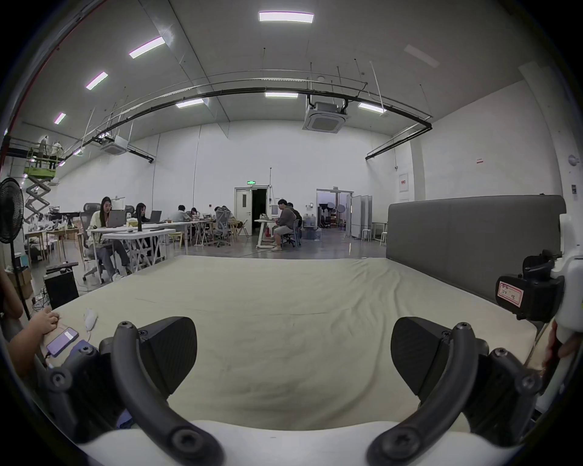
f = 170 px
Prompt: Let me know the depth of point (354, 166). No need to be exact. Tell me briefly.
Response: Point (354, 166) is at a depth of 724cm.

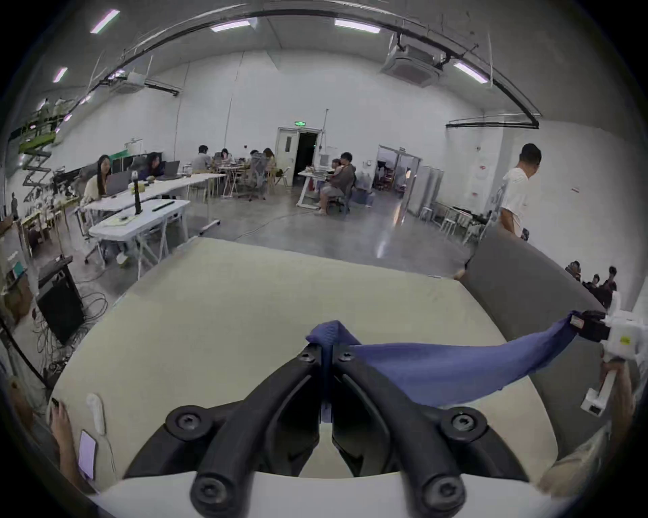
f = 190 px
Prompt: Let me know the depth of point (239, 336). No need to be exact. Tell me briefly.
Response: Point (239, 336) is at a depth of 58cm.

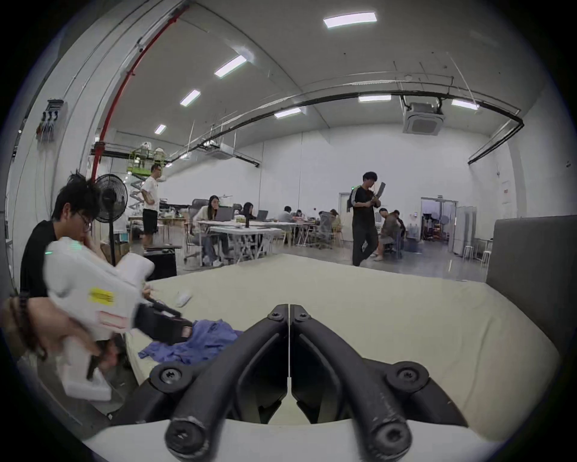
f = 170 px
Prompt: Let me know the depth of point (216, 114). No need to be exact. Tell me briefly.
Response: Point (216, 114) is at a depth of 584cm.

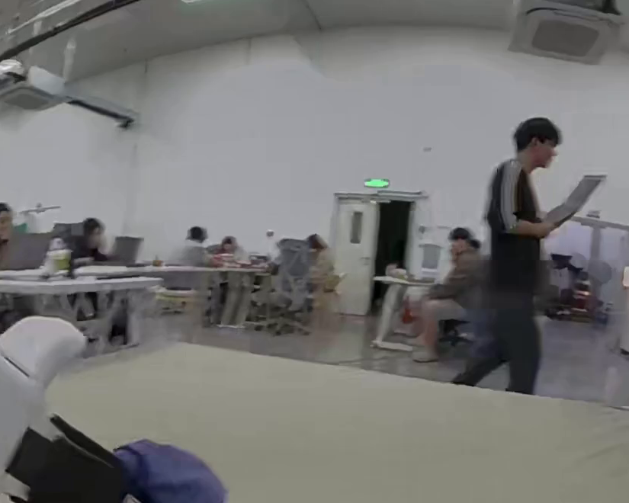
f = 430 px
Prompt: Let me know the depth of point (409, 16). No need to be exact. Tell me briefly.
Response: Point (409, 16) is at a depth of 695cm.

